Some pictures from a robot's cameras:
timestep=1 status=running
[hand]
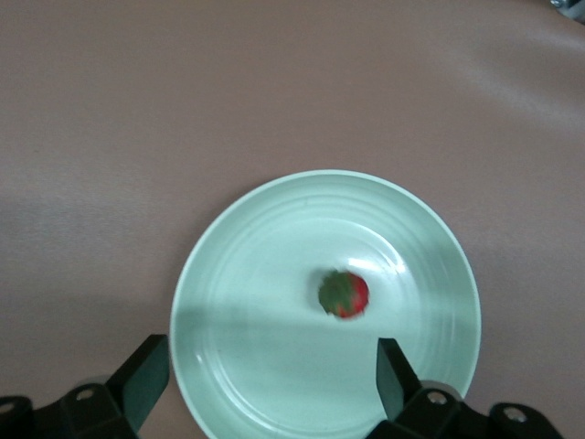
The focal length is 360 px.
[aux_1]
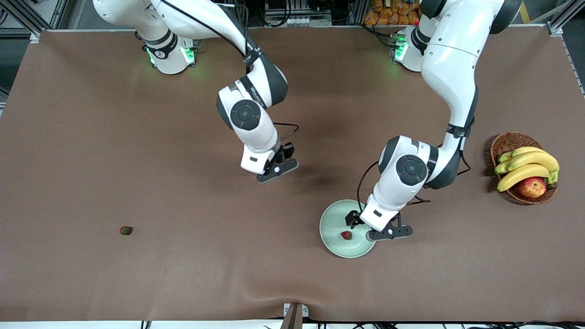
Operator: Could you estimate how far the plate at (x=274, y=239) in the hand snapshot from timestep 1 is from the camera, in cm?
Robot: 23.8 cm
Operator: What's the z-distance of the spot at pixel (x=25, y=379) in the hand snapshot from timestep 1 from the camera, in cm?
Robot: 22.3 cm
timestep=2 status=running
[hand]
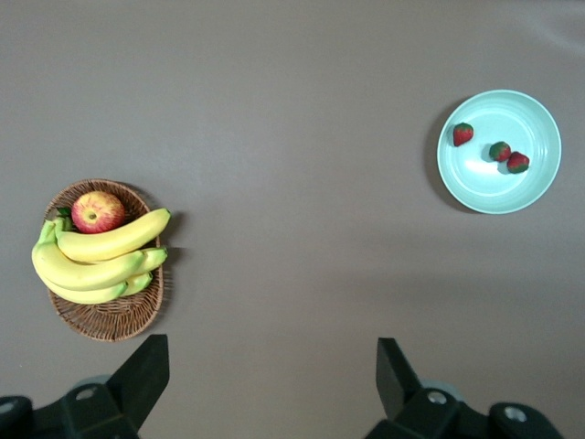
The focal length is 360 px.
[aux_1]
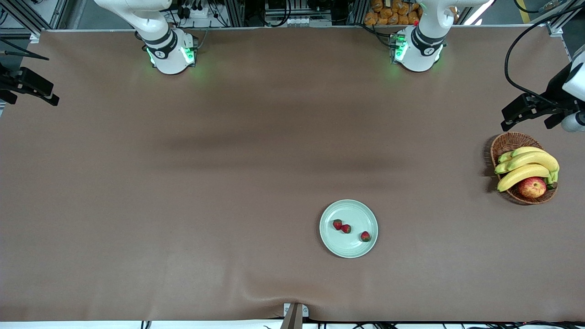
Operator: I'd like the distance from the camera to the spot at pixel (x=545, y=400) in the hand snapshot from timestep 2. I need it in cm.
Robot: 62.3 cm
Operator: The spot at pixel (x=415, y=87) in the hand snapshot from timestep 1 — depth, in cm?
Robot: 26.3 cm
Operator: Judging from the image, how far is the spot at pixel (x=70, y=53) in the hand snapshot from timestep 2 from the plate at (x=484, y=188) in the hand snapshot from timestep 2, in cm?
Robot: 73.9 cm
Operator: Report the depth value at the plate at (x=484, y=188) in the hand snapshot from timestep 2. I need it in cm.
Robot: 59.1 cm
